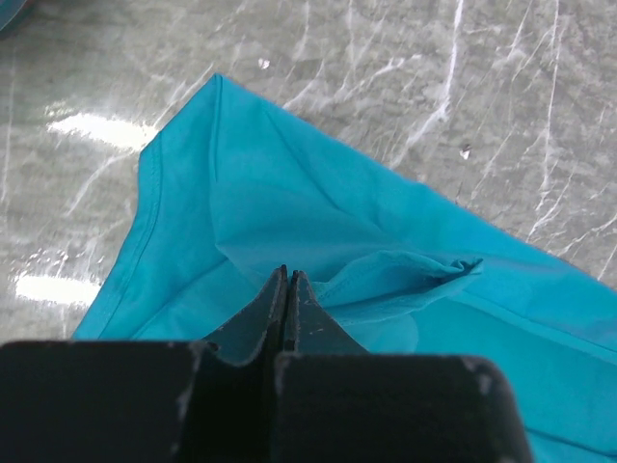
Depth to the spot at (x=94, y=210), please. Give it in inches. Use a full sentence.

From where the picture was taken, the spot at (x=94, y=210) is about 9.3 inches away.

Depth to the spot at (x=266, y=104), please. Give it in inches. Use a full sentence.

From where the picture was taken, the spot at (x=266, y=104) is about 9.8 inches away.

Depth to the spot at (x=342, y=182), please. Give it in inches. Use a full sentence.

From where the picture was taken, the spot at (x=342, y=182) is about 10.6 inches away.

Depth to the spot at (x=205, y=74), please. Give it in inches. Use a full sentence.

From where the picture was taken, the spot at (x=205, y=74) is about 9.6 inches away.

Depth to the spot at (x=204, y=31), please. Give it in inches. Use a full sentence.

From where the picture was taken, the spot at (x=204, y=31) is about 9.5 inches away.

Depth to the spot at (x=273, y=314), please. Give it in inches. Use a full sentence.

From where the picture was taken, the spot at (x=273, y=314) is about 3.8 inches away.

